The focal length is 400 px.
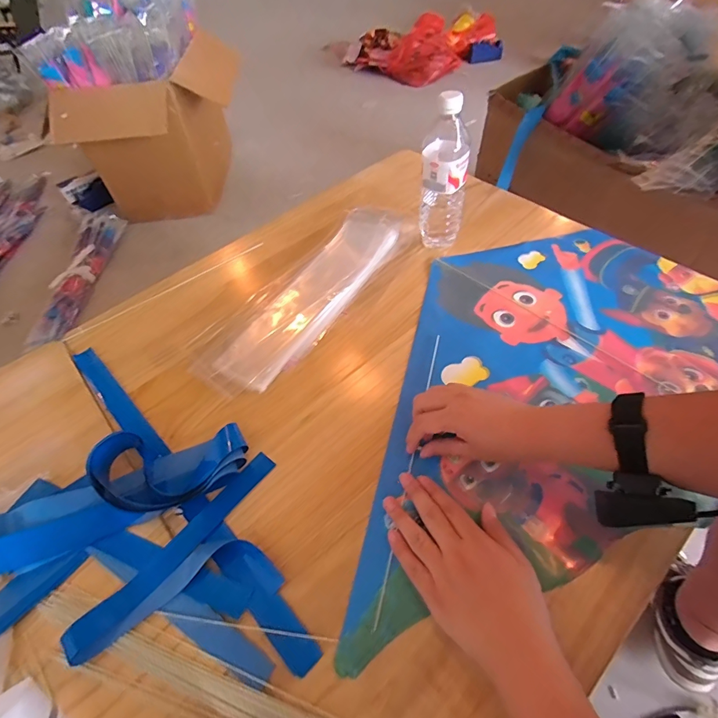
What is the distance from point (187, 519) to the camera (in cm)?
44.6

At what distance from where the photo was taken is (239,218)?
5.199 feet

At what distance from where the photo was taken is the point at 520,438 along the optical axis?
40.4 cm

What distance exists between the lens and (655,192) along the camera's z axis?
82.4cm

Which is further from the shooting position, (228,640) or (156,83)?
(156,83)

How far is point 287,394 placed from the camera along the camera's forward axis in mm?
529

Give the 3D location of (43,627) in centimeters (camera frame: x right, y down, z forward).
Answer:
(-30.3, 25.9, 38.7)

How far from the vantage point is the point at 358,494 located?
44.8cm

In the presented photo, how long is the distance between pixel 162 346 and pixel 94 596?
1.065ft

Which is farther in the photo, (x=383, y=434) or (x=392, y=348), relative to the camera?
(x=392, y=348)

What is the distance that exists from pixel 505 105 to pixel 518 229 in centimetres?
63.3

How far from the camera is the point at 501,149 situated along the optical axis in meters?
1.199

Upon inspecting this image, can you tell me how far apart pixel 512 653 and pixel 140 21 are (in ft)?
5.667

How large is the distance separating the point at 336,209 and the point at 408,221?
0.536 ft

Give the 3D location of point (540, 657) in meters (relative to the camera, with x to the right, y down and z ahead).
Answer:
(0.140, 0.231, 0.311)

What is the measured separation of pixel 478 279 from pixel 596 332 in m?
0.186

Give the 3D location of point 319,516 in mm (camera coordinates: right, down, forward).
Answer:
(-43, 172, 439)

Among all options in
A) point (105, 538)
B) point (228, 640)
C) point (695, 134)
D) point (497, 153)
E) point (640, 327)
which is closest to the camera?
point (228, 640)

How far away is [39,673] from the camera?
14.33 inches

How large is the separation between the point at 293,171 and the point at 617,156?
1.422 m

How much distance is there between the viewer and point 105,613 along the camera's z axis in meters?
0.388

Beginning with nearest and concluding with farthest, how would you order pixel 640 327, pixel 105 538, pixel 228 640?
pixel 228 640
pixel 105 538
pixel 640 327

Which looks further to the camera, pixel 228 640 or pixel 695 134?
pixel 695 134
